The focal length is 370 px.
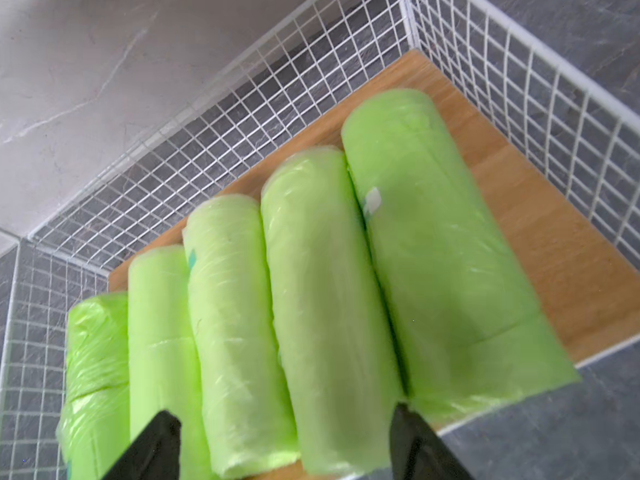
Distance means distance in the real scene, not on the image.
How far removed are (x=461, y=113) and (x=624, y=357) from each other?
0.130 metres

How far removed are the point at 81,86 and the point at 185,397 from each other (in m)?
0.275

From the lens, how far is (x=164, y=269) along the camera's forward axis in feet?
0.690

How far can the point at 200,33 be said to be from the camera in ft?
0.980

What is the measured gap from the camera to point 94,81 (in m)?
0.301

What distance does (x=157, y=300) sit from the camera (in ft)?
0.659

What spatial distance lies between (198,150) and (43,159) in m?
0.170

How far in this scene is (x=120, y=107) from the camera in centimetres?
32.7

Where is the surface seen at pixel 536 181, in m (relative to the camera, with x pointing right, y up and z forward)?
(0.104, 0.027, 0.186)

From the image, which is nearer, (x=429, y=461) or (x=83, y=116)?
(x=429, y=461)

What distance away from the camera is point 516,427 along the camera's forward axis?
168 millimetres

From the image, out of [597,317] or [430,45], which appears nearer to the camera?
[597,317]

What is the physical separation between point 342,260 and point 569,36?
188 millimetres

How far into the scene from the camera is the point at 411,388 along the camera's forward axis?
14.1cm

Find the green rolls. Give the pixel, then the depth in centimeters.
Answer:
(320,286), 15.8 centimeters

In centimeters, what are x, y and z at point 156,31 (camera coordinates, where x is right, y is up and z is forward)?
(-13.7, 16.2, 28.6)

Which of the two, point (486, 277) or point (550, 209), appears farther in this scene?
point (550, 209)

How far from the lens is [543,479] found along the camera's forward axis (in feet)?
0.524
